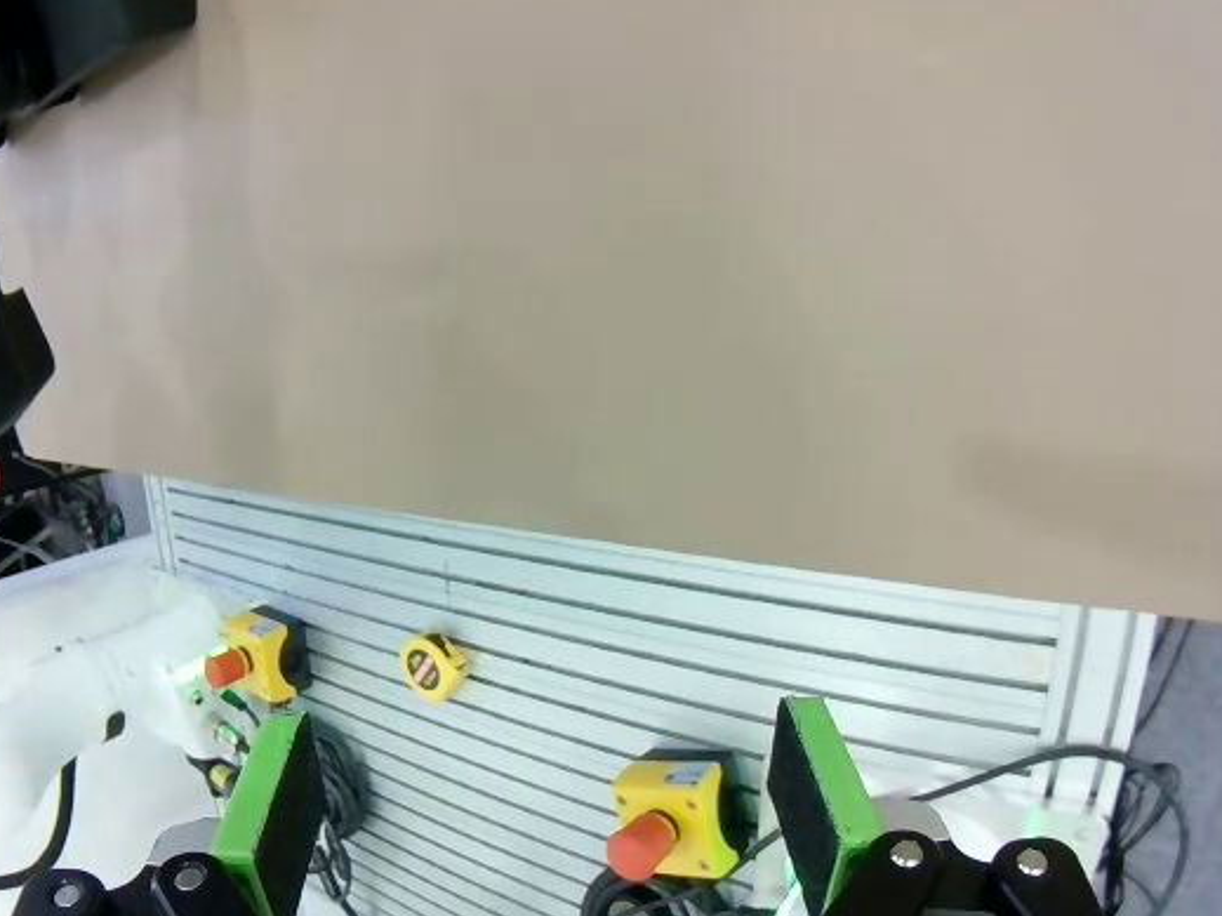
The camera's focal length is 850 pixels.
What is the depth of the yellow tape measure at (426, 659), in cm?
74.7
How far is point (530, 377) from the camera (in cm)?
44.5
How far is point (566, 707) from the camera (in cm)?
67.1
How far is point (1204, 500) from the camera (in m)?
0.260
